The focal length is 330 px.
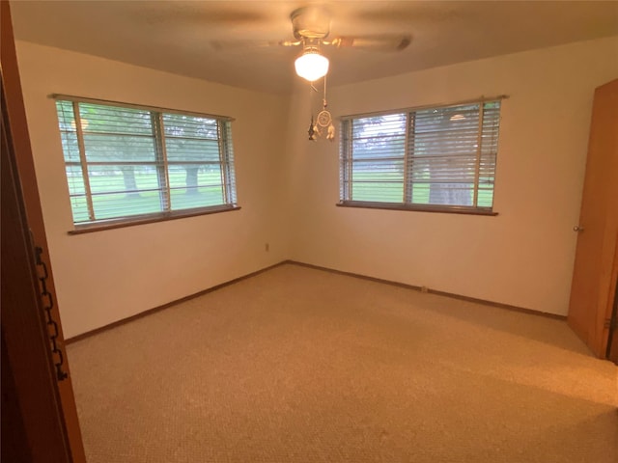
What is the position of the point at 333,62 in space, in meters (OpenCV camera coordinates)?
(0.23, -1.56, 3.07)

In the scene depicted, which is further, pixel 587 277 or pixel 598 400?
pixel 587 277

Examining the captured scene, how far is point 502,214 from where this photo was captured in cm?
322

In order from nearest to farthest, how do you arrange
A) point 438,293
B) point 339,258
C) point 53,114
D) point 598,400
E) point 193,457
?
point 193,457
point 598,400
point 53,114
point 438,293
point 339,258

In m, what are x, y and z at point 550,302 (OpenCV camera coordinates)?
(2.26, 0.66, 3.11)

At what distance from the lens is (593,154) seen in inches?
102

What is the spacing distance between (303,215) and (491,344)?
2834 millimetres

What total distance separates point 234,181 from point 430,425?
3259 mm

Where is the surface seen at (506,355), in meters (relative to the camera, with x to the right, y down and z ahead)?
(1.51, 0.95, 2.54)

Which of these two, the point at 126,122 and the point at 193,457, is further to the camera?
the point at 126,122

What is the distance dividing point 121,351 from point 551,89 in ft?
13.8

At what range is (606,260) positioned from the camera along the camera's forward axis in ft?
7.86

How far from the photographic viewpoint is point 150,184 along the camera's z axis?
3.37 metres

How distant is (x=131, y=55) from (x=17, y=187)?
2706mm

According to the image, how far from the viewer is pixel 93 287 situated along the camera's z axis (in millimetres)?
2979

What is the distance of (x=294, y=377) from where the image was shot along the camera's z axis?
2.33 metres

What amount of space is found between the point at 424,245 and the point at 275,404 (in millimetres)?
2438

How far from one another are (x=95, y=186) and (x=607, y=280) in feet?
13.6

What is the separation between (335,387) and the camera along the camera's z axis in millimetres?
2219

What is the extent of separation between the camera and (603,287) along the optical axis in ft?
7.95

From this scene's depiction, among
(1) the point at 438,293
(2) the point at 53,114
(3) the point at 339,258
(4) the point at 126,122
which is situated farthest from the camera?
(3) the point at 339,258

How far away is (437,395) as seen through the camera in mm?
2123
